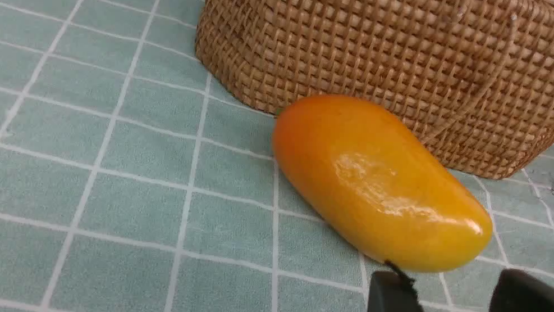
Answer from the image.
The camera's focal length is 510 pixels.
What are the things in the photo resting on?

A grey-green cloth with white grid lines

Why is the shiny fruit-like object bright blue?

It isn't blue; it is orange and yellow.

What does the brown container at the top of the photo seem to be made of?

It seems to be made of woven plant fiber, like wicker or straw.

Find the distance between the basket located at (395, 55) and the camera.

The basket located at (395, 55) sits about 283mm away.

